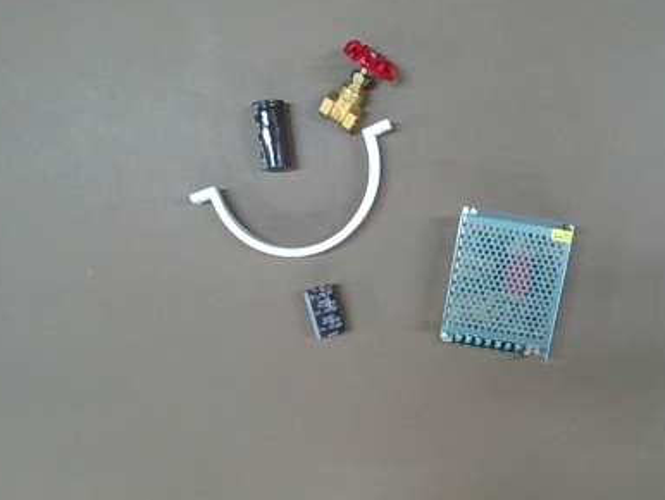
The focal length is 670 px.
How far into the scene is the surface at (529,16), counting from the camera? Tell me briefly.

It's about 0.607 m away.

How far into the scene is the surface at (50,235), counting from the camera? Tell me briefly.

About 0.686 m.

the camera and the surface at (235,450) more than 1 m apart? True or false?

false

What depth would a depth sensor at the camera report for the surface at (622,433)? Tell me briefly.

Roughly 0.629 m from the viewpoint.

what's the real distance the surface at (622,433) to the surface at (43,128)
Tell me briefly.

Best guess: 0.639 m.

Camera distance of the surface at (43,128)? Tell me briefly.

Roughly 0.676 m.

